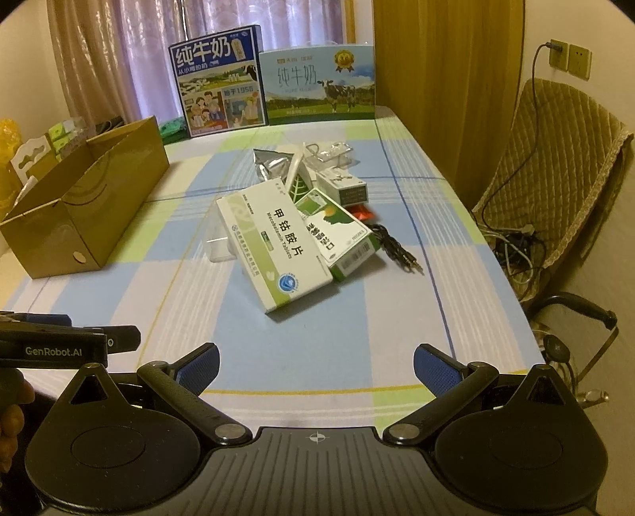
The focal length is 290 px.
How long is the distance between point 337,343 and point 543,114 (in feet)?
2.673

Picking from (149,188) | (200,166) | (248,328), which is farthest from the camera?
(200,166)

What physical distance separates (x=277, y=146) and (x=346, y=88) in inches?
9.22

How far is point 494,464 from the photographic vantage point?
41mm

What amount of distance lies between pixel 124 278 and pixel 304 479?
0.390 meters

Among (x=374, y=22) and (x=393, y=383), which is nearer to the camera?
(x=393, y=383)

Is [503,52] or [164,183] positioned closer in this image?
[164,183]

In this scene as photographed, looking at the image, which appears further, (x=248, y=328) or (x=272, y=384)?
(x=248, y=328)

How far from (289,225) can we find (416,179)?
0.894 feet

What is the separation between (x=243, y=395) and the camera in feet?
0.734

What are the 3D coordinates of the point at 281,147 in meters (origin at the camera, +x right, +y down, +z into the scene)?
(-0.073, -0.262, 0.576)

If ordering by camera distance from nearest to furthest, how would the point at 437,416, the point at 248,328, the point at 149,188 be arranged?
the point at 437,416 < the point at 248,328 < the point at 149,188

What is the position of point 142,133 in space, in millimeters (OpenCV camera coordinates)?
(-333, -268, 449)

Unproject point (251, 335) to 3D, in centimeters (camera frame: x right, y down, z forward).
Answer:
(-6.1, 5.7, 26.5)

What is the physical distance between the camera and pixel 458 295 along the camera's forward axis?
0.912ft

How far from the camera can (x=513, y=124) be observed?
0.671 m

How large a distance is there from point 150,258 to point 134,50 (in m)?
1.662

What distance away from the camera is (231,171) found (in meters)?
0.516

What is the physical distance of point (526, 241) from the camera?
68.4cm

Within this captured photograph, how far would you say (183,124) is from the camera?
2.212ft

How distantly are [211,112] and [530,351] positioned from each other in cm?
80.2

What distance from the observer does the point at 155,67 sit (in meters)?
1.205

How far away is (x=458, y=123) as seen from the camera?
78.6 cm
